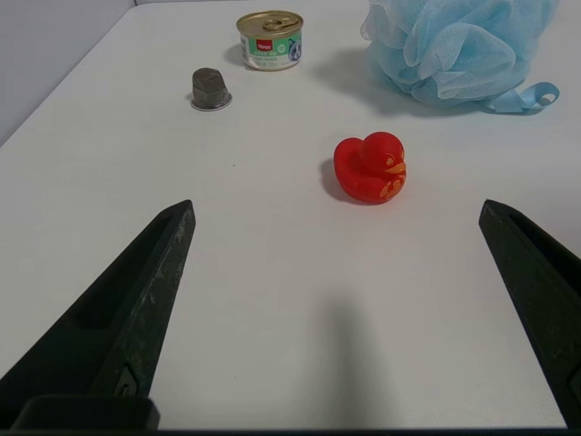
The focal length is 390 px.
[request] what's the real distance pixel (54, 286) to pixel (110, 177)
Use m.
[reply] 0.093
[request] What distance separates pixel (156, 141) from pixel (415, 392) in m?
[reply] 0.257
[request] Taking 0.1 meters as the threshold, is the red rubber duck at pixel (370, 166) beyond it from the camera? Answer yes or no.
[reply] Yes
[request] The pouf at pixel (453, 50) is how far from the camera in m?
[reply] 0.265
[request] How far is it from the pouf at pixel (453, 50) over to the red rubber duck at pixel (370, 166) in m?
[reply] 0.111
